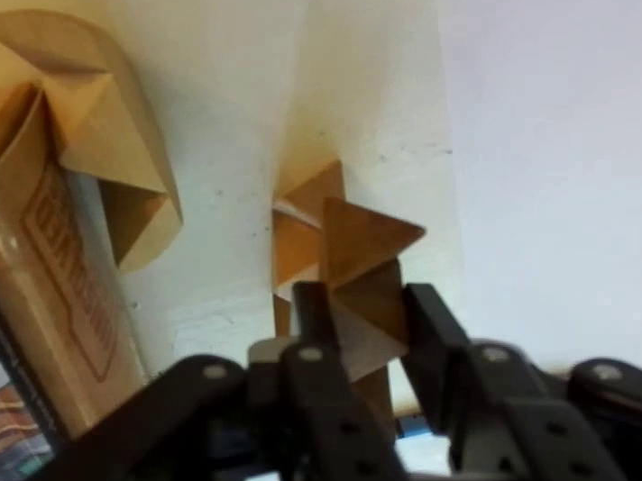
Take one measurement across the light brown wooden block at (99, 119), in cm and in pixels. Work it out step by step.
Actual size ≈ 6.6 cm
Endpoints: (38, 10), (168, 244)
Size in the image = √((168 - 38)² + (244 - 10)²) = 268 px
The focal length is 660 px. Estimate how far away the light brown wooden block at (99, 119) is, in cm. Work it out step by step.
Distance = focal length · actual size / size in the image = 660 · 6.6 / 268 = 16.3 cm
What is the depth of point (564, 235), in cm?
21.5
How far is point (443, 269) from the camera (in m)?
0.221
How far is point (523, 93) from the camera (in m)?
0.186
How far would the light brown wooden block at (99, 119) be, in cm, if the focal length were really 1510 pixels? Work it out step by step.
Distance = focal length · actual size / size in the image = 1510 · 6.6 / 268 = 37.2 cm
